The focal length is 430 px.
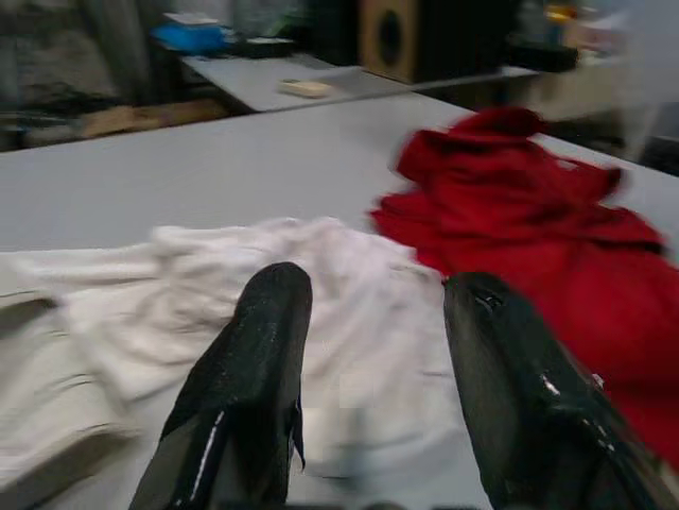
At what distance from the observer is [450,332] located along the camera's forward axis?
98 mm

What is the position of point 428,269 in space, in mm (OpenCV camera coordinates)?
(56, 10, 288)

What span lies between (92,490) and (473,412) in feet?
0.680

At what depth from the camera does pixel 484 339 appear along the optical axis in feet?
0.239

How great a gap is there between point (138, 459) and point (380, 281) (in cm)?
16.4

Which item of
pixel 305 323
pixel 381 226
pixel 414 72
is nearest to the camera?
pixel 305 323

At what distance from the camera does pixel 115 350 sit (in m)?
0.262

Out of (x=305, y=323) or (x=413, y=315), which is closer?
(x=305, y=323)

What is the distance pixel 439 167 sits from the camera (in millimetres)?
399

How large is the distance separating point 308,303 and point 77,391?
0.532 feet

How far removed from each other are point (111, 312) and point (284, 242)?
127 mm

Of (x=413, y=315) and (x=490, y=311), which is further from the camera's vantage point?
(x=413, y=315)

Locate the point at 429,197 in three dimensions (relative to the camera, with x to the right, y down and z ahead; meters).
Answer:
(0.079, -0.054, 0.404)

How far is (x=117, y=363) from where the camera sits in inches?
10.05

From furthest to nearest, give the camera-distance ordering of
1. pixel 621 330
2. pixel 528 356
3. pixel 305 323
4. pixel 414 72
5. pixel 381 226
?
1. pixel 414 72
2. pixel 381 226
3. pixel 621 330
4. pixel 305 323
5. pixel 528 356

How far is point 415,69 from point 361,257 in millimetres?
776

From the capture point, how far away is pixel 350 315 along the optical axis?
25.8 centimetres

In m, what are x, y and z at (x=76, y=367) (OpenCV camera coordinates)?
(-0.131, 0.055, 0.210)

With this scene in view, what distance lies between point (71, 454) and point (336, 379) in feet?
0.409

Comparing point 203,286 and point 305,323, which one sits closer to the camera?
point 305,323

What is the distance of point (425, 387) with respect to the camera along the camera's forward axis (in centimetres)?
23.6

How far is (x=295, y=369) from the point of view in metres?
0.077

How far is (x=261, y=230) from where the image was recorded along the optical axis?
0.342 m
